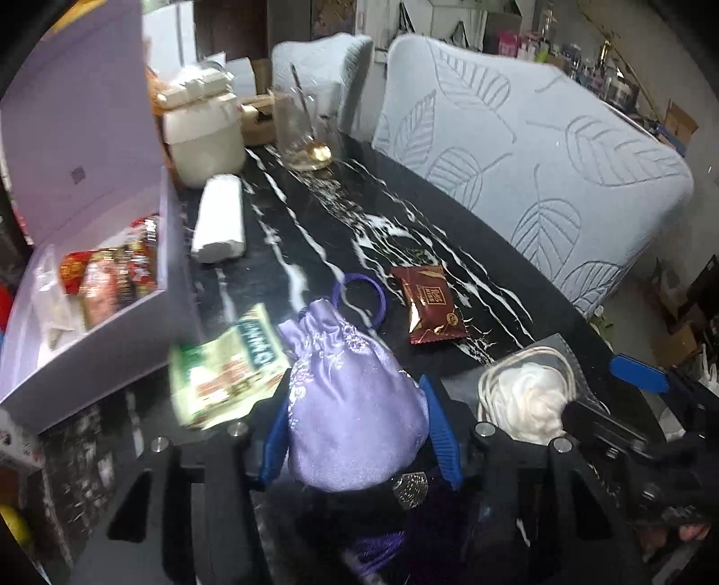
I want to know how far point <401, 81> is from the camera. I need it in inches. Answer in JSON. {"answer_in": 12.0}
Given point <320, 477> and point <383, 228>, return the one closer to the camera. Answer in JSON. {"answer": "point <320, 477>"}
I wonder if point <555, 382> is further away from the camera than point <538, 348>. Answer in JSON. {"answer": false}
Estimate the true distance between point <383, 228> and point <320, 477>. I need it in inches. Answer in JSON. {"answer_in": 8.4}
Tell me how far into the scene point <480, 354> sits, measured from the camera. I need it in inches. Answer in JSON. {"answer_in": 6.8}
How far back from the lens is point <315, 255> in inches? Answer in JSON. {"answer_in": 8.6}
